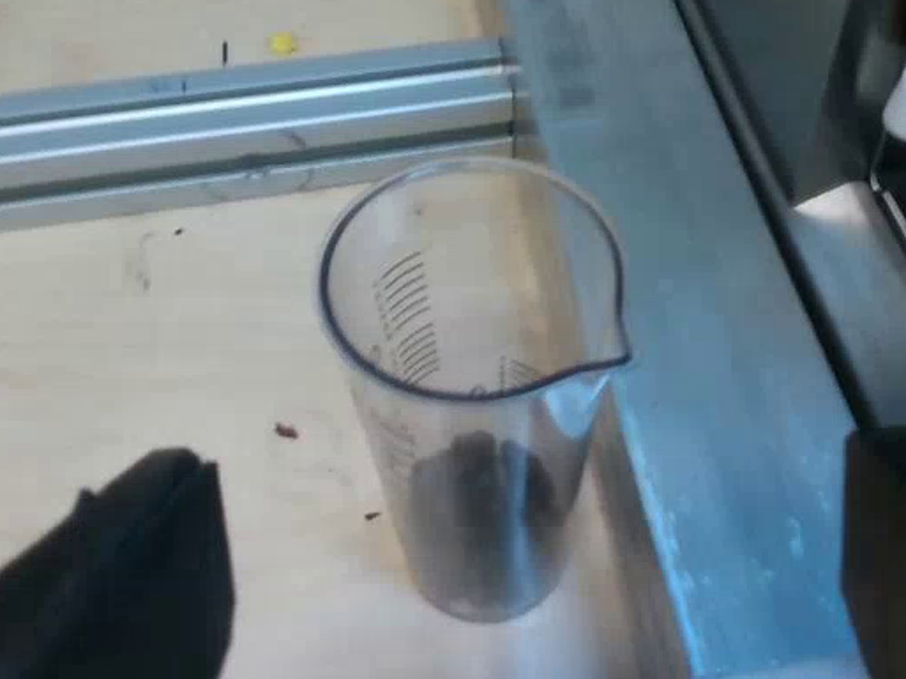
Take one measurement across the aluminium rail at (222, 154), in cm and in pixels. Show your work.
True size: about 4.0 cm
Edge pixels: (211, 70), (228, 200)
Apparent size = sqrt((228 - 211)^2 + (200 - 70)^2) = 131 px
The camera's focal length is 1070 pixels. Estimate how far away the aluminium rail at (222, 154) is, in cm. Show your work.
Depth = focal length * true size / apparent size = 1070 * 4.0 / 131 = 32.7 cm
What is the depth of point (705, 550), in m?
0.214
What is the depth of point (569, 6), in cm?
31.7
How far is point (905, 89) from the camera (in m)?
0.239
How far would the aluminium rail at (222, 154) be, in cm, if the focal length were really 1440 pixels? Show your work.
Depth = focal length * true size / apparent size = 1440 * 4.0 / 131 = 44.0 cm
